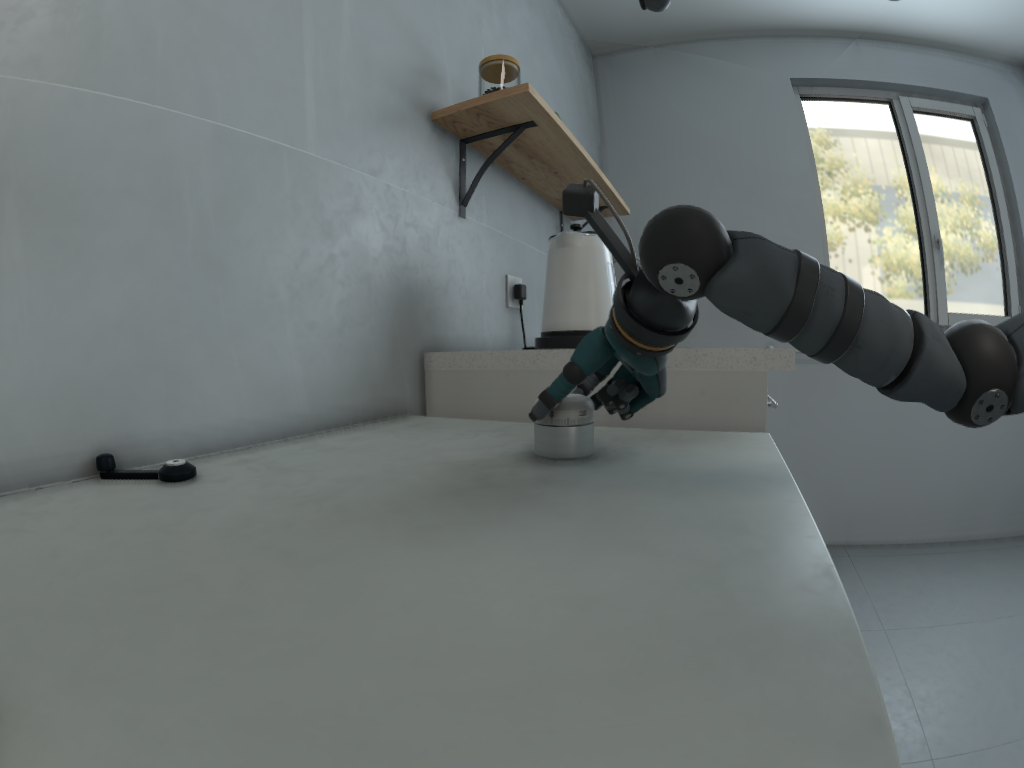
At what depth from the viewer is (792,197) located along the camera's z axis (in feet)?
5.251

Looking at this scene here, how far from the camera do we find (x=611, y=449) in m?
0.469

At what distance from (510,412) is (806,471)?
1674 mm

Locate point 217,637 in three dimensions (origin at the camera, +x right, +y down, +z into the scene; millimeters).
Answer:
(-117, 101, 128)

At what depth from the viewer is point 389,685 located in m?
0.119

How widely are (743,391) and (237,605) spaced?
2.007 feet

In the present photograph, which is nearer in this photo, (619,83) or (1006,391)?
(1006,391)

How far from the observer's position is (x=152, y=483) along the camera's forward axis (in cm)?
30.8

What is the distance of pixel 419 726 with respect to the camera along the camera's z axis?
10.1cm

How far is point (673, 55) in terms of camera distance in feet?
5.732

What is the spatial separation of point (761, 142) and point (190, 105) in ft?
7.095

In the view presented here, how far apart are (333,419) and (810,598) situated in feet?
2.004

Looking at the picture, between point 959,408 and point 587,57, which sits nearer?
point 959,408

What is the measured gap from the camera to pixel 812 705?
88 mm

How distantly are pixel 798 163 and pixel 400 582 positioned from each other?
2235mm

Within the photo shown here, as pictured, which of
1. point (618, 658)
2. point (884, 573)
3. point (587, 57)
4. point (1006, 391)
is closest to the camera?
point (618, 658)

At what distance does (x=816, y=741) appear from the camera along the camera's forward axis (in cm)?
7.4

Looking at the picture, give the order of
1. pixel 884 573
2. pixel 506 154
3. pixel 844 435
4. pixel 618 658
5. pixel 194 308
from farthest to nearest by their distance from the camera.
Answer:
pixel 844 435 → pixel 884 573 → pixel 506 154 → pixel 194 308 → pixel 618 658

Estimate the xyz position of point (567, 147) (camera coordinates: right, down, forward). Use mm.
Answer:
(130, -553, 927)

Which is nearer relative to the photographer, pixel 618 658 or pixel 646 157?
pixel 618 658

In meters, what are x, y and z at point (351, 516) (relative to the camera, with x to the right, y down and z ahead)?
(-0.109, 0.090, 0.277)

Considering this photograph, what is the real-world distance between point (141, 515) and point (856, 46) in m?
2.919

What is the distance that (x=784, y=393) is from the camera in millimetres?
1707
